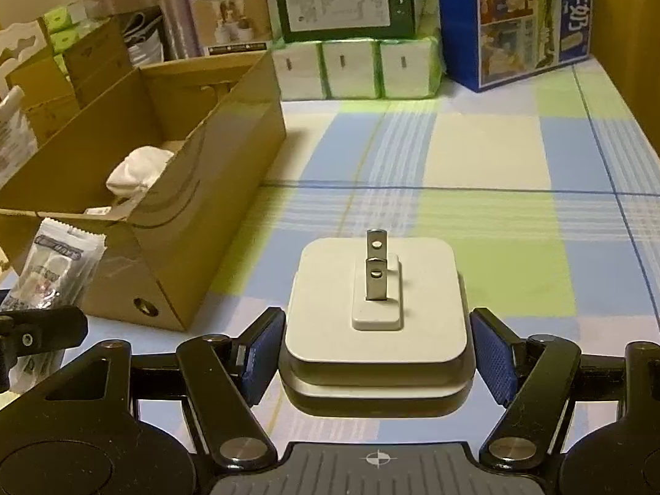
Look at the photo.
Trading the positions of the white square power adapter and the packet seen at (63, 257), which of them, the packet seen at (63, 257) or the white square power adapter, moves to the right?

the packet

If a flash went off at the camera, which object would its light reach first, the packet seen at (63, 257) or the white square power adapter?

the white square power adapter

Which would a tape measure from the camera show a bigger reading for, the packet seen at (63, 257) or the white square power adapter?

the packet

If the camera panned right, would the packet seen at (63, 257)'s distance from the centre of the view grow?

yes

